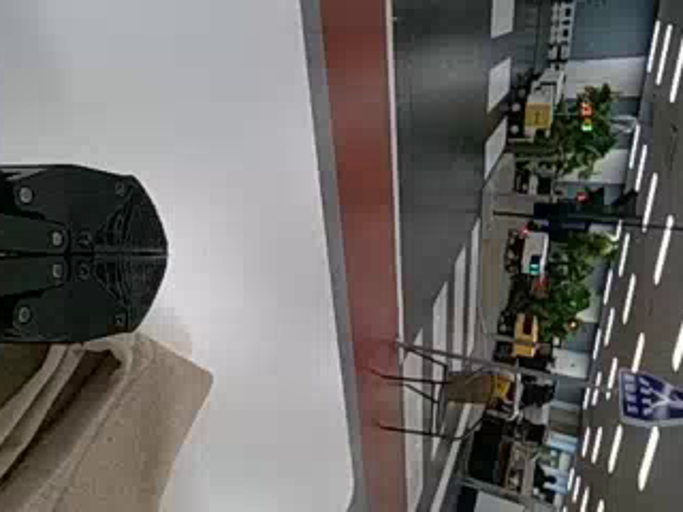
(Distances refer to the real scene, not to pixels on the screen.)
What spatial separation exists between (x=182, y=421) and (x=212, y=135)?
236mm

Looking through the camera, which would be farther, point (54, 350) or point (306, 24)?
point (306, 24)

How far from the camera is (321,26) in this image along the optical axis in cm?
223.6

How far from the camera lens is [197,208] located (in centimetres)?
38.4

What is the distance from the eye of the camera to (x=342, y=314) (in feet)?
9.180

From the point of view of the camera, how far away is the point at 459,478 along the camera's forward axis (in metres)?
7.653

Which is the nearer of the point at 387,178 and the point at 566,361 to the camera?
the point at 387,178

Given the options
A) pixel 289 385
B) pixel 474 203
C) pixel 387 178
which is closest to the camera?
pixel 289 385

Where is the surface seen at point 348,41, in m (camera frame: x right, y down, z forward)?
(0.037, -1.170, 2.510)

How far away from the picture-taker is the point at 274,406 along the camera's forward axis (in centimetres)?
53.6

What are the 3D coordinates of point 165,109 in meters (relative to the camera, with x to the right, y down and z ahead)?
(-0.133, -0.110, 0.341)

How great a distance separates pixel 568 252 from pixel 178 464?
10511mm

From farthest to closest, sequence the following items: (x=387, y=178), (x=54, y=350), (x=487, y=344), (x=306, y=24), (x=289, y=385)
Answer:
(x=487, y=344), (x=387, y=178), (x=306, y=24), (x=289, y=385), (x=54, y=350)

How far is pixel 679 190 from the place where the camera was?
689.7 cm

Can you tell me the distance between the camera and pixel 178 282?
374mm

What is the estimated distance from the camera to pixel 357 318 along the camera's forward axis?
3.030 m

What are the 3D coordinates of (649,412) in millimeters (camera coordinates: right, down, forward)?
(1868, 953, 2874)

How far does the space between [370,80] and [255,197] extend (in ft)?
8.456

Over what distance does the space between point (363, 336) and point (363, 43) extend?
1.842 m

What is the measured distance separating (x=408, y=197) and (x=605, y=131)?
675.8cm

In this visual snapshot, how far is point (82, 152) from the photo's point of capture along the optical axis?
284 millimetres

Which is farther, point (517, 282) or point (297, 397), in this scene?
point (517, 282)

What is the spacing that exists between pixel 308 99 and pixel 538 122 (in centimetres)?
888.7
